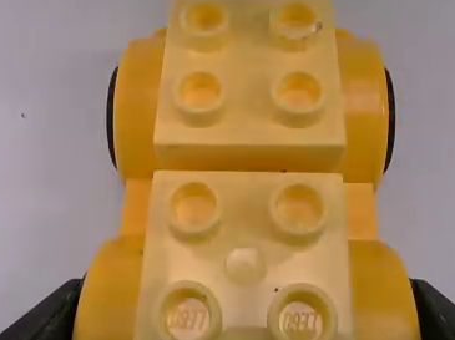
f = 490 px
pointing at the dark wheel at pixel 390,90: required horizontal and vertical move
Answer in mm. Leave out the unit. Use signs: + is right and up.
[34, 33]
Say how far the tool tip is from the block at pixel 246,336. Answer in mm. Leave out the unit.
26
Given the gripper's current pointing direction, how far ahead of the fingertips is the dark wheel at pixel 390,90 (mm)? Leave out the unit.
32
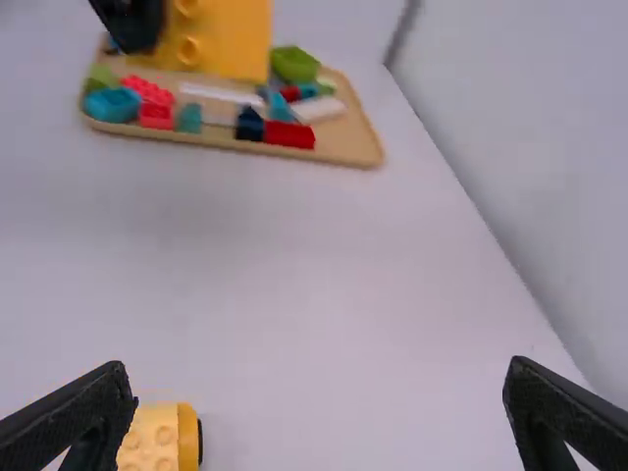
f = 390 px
pointing at the yellow block at pixel 210,36: required horizontal and vertical move
Answer in mm. Leave out the unit. Positive means right and up.
[-39, 79]
Given the gripper's current pointing direction, how far ahead of the fingertips is the yellow block at pixel 210,36 (mm)? Leave out the unit.
88
